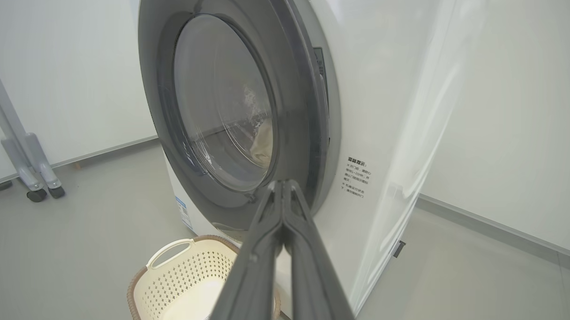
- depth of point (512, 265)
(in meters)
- 0.702 m
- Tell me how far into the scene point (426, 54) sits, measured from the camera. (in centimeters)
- 19.4 cm
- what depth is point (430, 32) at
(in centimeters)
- 18.6 cm
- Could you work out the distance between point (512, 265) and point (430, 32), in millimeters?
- 905 mm
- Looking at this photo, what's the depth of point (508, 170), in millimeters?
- 694 mm
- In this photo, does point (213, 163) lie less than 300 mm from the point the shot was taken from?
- No
